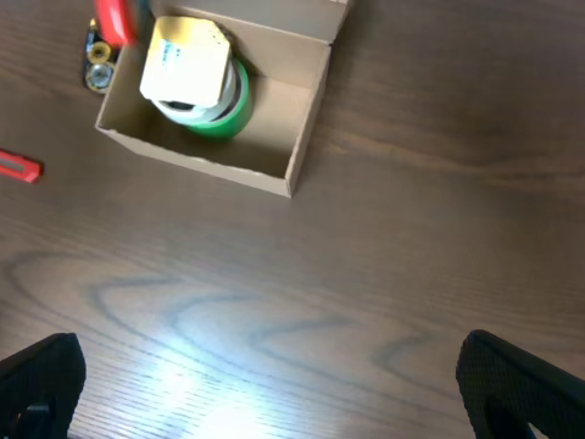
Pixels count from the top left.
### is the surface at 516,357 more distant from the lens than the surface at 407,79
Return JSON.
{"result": false}

